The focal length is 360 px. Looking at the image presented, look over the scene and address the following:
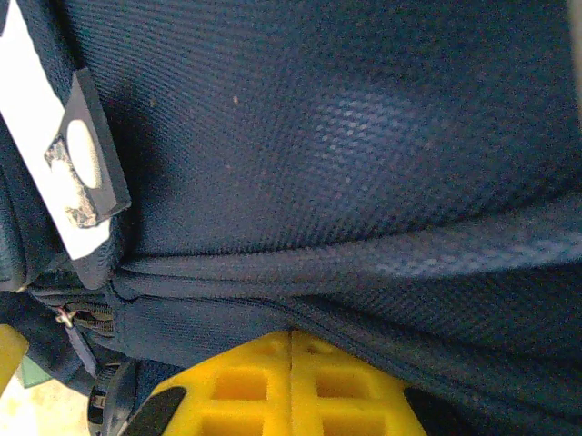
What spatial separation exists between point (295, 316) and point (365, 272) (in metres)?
0.027

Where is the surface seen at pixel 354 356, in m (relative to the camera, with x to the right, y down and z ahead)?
(0.012, 0.029, 0.073)

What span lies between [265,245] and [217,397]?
0.099 feet

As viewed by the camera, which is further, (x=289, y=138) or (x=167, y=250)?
(x=167, y=250)

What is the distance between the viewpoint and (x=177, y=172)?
0.079 meters

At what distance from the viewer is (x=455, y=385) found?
0.056 metres

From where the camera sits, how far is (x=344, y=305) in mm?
67

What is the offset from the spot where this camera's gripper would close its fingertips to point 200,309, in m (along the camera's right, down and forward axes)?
(-0.026, -0.010, 0.002)

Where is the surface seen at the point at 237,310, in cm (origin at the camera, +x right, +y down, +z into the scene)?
(-1.4, 2.3, 8.6)

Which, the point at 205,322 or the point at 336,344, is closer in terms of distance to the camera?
the point at 336,344

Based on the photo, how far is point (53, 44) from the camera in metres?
0.078

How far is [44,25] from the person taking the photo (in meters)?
0.078

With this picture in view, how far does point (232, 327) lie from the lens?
9.0cm

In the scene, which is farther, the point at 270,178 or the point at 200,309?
the point at 200,309

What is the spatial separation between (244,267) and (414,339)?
34mm

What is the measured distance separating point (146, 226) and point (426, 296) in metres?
0.071

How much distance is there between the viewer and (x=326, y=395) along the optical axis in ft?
0.224

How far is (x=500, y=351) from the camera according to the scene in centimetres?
5.5

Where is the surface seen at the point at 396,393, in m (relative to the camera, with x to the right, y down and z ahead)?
(0.018, 0.031, 0.062)

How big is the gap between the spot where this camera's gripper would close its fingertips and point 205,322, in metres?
0.026

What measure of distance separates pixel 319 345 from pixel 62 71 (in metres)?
0.084

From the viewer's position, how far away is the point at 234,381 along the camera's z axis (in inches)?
2.77

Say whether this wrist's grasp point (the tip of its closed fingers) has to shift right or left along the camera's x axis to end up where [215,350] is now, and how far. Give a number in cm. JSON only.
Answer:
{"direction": "left", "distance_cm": 2.2}
